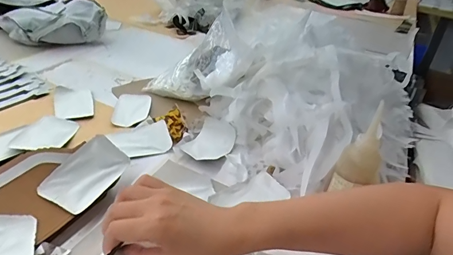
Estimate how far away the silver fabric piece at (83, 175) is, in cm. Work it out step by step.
Endpoints: (54, 203), (115, 145)
Actual size ≈ 11.7 cm
Size in pixels = sqrt((115 - 54)^2 + (203 - 145)^2) = 84 px
Focal length ≈ 350 px
Depth = focal length * actual size / size in pixels = 350 * 11.7 / 84 = 48.7 cm
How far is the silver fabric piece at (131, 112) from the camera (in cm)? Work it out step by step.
Endpoints: (113, 110), (149, 110)
Actual size ≈ 7.2 cm
Size in pixels = 149 - 113 = 36 px
Depth = focal length * actual size / size in pixels = 350 * 7.2 / 36 = 70.0 cm
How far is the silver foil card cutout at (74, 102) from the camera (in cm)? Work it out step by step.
Endpoints: (53, 102), (93, 102)
Actual size ≈ 7.9 cm
Size in pixels = 93 - 53 = 40 px
Depth = focal length * actual size / size in pixels = 350 * 7.9 / 40 = 69.1 cm
